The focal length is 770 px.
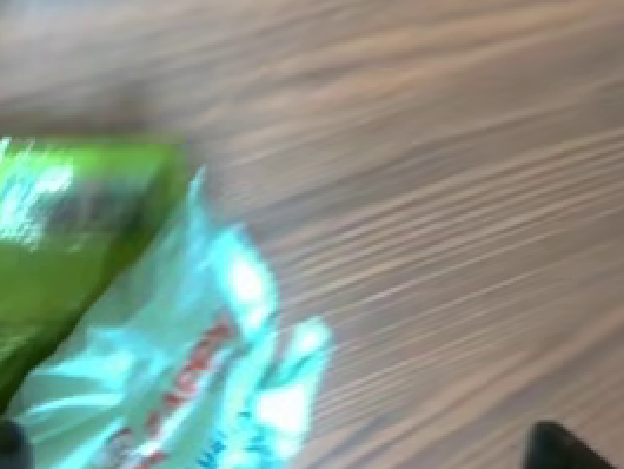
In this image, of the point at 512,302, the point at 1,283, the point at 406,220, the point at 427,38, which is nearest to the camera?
the point at 1,283

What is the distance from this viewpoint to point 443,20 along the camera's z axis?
0.724ft

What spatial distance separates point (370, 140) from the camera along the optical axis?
225 millimetres

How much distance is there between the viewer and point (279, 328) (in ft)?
0.775

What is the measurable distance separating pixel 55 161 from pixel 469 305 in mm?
151

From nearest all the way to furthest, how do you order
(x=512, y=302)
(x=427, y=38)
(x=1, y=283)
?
(x=1, y=283)
(x=427, y=38)
(x=512, y=302)

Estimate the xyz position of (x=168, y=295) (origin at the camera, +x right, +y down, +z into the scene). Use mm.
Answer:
(-34, 14, 178)

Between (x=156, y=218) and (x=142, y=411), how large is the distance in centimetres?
4.8

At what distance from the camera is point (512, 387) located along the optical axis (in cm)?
29.1

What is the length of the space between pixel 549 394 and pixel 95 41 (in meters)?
0.215

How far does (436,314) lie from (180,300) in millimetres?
111

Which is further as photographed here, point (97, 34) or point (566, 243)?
point (566, 243)

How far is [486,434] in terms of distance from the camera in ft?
0.966

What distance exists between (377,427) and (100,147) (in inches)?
5.60

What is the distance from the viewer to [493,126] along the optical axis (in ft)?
0.795

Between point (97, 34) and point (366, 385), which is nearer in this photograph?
point (97, 34)

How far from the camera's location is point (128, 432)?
0.175 m

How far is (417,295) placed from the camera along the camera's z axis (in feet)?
0.838

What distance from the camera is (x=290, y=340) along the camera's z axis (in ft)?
0.779

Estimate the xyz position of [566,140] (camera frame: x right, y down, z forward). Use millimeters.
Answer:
(84, -31, 257)

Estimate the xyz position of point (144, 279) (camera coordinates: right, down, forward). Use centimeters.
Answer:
(-3.9, 1.0, 17.8)

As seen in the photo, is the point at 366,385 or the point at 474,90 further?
the point at 366,385

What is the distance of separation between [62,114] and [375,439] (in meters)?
0.157
